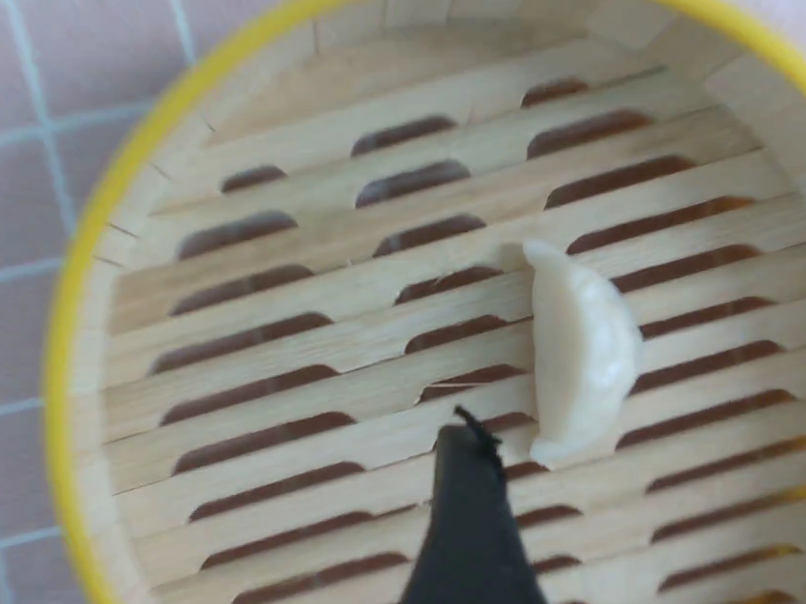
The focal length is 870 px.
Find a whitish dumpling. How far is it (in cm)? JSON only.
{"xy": [588, 336], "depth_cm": 21.2}
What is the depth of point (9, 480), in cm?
26.5
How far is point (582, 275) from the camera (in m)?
0.22
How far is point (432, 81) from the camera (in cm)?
22.8
